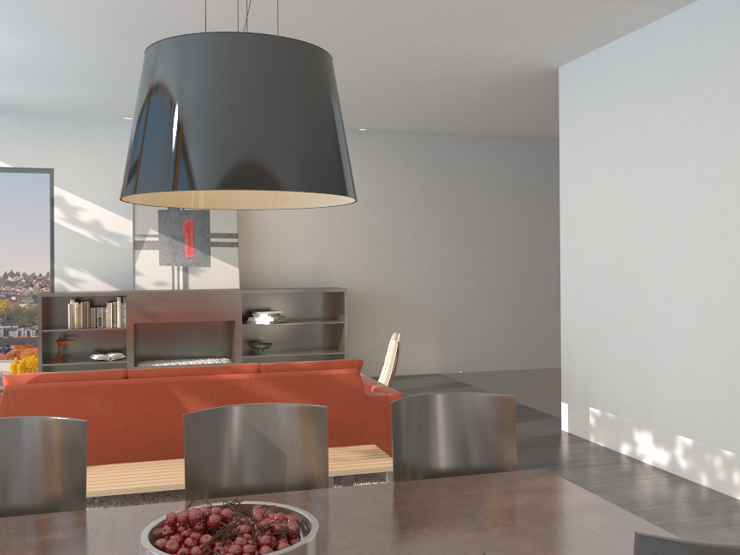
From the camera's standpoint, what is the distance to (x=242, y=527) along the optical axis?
1.83 metres

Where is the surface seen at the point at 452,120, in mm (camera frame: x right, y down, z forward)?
(981, -1862, 8944)

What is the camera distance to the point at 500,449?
9.13ft

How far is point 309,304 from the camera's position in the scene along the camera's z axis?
30.7 ft

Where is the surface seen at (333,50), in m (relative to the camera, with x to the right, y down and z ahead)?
(-0.29, -1.80, 5.97)

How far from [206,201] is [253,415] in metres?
0.87

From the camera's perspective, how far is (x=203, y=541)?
1.78 m

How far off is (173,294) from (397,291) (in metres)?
2.92

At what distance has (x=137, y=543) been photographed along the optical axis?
6.62ft

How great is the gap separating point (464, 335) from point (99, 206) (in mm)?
4879

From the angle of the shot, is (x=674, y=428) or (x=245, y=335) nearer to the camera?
(x=674, y=428)

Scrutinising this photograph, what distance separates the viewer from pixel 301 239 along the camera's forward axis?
9.48 meters

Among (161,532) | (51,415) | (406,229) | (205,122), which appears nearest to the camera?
(205,122)

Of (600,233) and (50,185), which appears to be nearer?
(600,233)

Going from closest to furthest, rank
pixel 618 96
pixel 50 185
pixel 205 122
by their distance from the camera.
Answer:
pixel 205 122 < pixel 618 96 < pixel 50 185

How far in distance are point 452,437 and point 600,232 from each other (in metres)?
3.67

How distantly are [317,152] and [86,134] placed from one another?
7885 millimetres

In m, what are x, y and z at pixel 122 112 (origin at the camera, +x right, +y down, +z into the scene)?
(-2.73, -1.83, 8.33)

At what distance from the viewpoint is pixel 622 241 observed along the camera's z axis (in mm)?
5737

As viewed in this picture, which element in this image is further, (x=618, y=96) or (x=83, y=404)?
(x=618, y=96)

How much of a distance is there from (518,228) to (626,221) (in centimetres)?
466

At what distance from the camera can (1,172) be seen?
8564mm

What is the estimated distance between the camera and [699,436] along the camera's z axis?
498 centimetres
